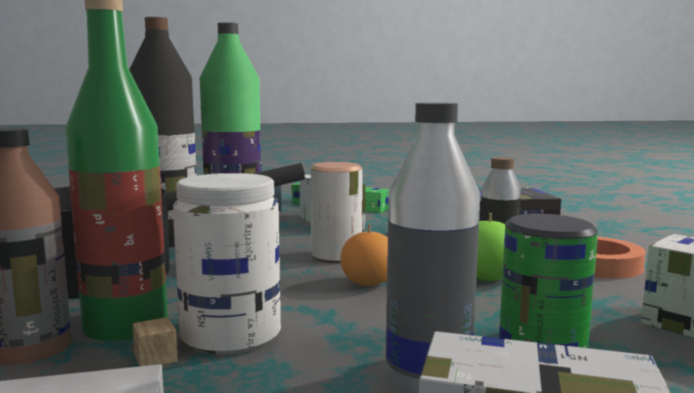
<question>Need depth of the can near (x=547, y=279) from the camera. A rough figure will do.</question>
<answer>about 470 millimeters</answer>
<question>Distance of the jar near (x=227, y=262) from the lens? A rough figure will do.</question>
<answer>about 477 millimeters</answer>
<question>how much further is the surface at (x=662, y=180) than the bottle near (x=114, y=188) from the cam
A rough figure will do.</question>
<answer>about 921 millimeters</answer>
